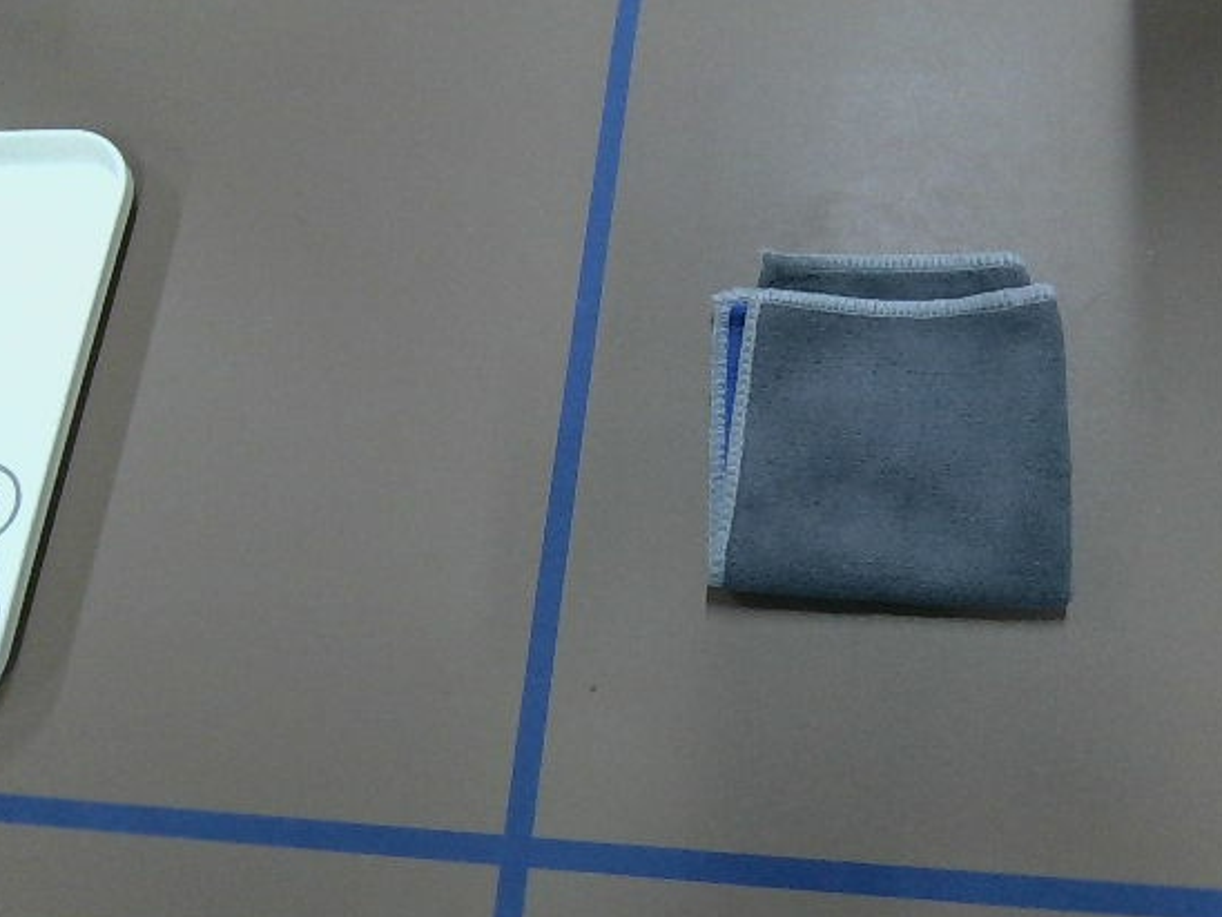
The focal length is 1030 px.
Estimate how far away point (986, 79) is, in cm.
42.4
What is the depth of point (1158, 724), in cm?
34.2
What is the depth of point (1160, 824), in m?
0.332
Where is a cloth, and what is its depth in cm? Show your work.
Location: (890, 467)
Endpoints: (712, 432), (1067, 432)
Apparent size = 1067 - 712 = 355 px
True size ≈ 12.6 cm
Depth = focal length * true size / apparent size = 1030 * 12.6 / 355 = 36.6 cm
